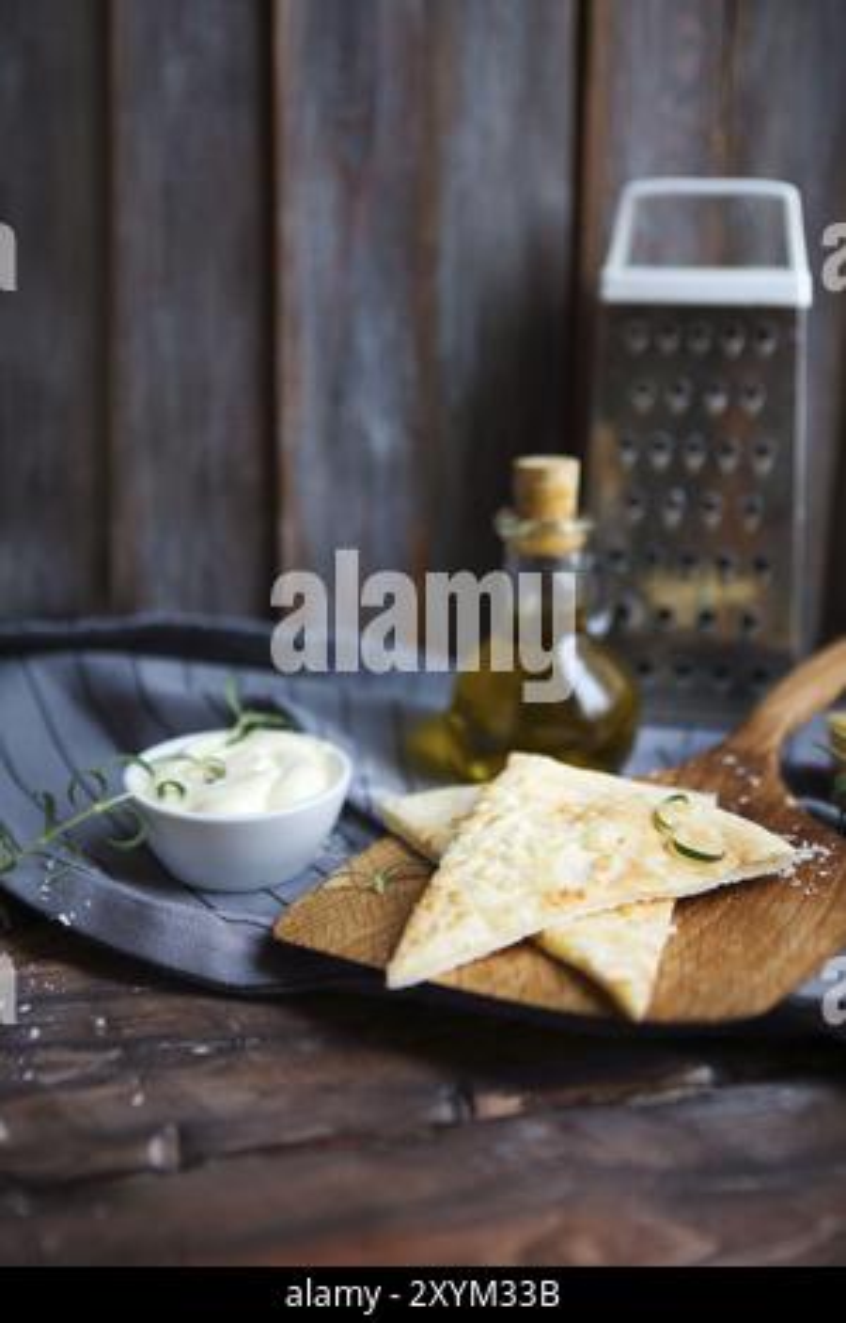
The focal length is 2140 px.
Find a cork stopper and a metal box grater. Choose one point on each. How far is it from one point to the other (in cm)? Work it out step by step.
Cork stopper: pixel (545, 506), depth ≈ 82.5 cm
Metal box grater: pixel (703, 438), depth ≈ 90.7 cm
Offset in the image plane ≈ 8.0 cm
Depth offset = 90.7 − 82.5 = 8.2 cm
Total distance = √(offset in the image plane² + depth offset²) = √(8.0² + 8.2²) = 11.5 cm
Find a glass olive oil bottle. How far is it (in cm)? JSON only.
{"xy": [579, 653], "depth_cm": 83.3}
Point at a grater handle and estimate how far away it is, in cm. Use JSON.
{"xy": [709, 277], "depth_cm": 88.7}
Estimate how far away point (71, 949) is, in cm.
74.6
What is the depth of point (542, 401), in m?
0.97
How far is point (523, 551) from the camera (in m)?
0.84
